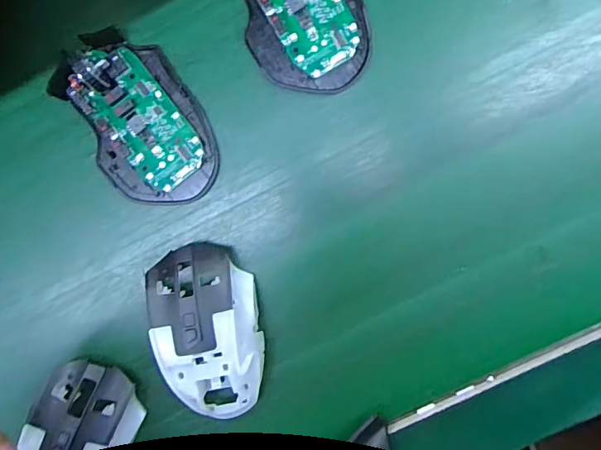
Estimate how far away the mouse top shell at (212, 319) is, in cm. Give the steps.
Edges: (191, 242), (220, 419)
Real size ≈ 11.5 cm
Size in the image = √((220 − 191)² + (419 − 242)²) = 179 px
Focal length ≈ 470 px
Distance from the camera = focal length × real size / size in the image = 470 × 11.5 / 179 = 30.2 cm
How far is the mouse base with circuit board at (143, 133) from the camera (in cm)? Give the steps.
Edges: (110, 46), (180, 203)
Real size ≈ 10.7 cm
Size in the image = √((180 − 110)² + (203 − 46)²) = 172 px
Distance from the camera = focal length × real size / size in the image = 470 × 10.7 / 172 = 29.2 cm
